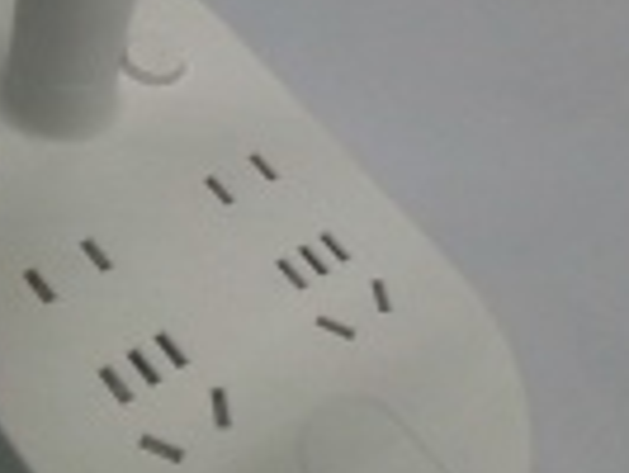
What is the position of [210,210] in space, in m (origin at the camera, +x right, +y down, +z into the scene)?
(-0.021, -0.006, 0.214)

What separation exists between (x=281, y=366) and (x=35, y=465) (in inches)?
1.94

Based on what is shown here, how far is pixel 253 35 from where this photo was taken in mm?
294

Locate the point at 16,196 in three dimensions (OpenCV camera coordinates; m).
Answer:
(-0.058, -0.008, 0.201)

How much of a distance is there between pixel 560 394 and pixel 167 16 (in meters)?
0.133

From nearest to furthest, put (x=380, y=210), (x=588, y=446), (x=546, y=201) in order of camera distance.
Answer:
1. (x=380, y=210)
2. (x=588, y=446)
3. (x=546, y=201)

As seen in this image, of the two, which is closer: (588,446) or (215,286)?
(215,286)

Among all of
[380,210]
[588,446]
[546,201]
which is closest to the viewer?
[380,210]

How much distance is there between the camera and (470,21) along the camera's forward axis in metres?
0.325

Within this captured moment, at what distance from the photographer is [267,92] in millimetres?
237

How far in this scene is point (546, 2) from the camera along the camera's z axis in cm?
34.4

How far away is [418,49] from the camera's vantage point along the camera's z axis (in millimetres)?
312

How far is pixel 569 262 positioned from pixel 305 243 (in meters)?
0.097

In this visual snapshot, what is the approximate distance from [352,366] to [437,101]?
11.9 cm

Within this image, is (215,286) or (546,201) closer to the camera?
(215,286)

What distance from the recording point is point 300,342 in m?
0.204

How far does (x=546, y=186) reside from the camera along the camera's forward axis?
0.296m

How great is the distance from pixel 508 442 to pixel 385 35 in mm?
145

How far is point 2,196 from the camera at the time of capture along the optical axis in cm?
20.0

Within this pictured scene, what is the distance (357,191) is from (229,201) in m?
0.030

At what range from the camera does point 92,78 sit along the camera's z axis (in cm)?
20.1

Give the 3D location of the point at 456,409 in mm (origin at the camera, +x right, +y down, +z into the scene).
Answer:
(29, 34, 209)
